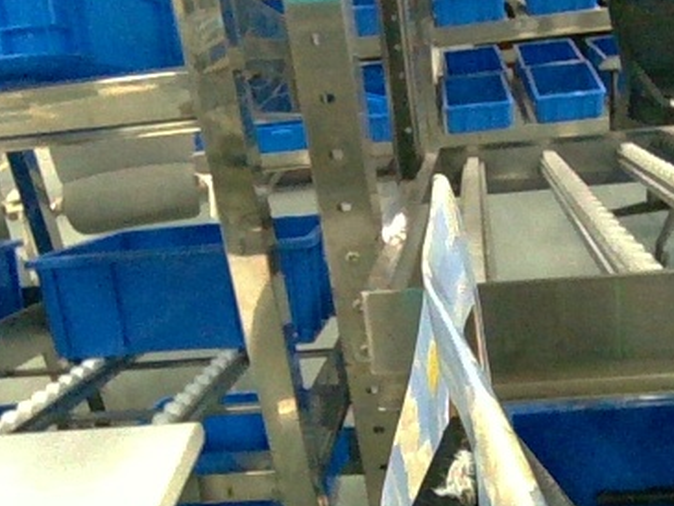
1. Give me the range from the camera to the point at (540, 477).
3 inches.
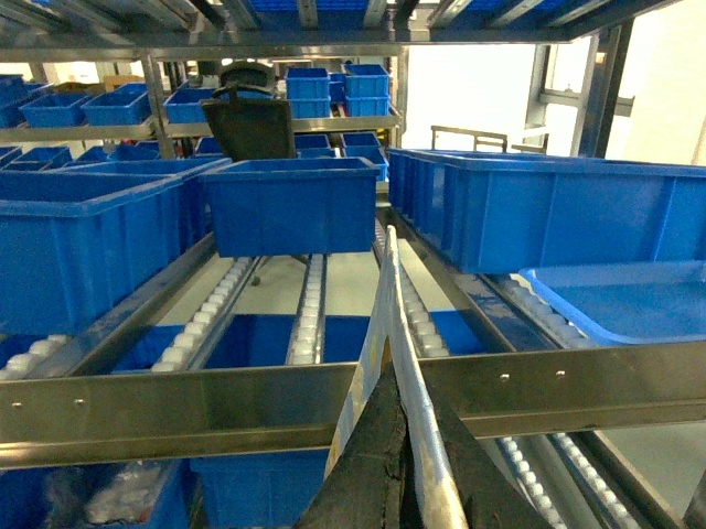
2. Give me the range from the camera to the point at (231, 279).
31 inches.
